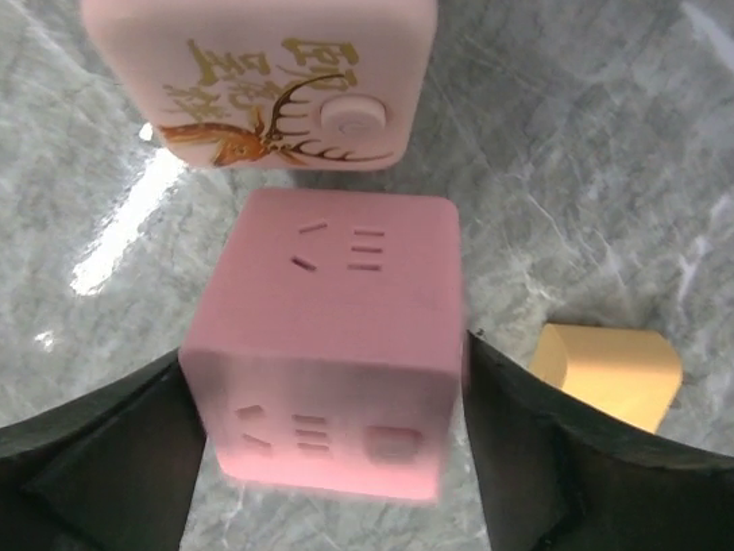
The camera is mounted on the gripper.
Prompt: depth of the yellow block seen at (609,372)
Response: 18.3 cm

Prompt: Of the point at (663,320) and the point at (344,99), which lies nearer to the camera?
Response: the point at (344,99)

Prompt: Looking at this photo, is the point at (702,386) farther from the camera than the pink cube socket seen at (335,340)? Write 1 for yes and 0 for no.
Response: 1

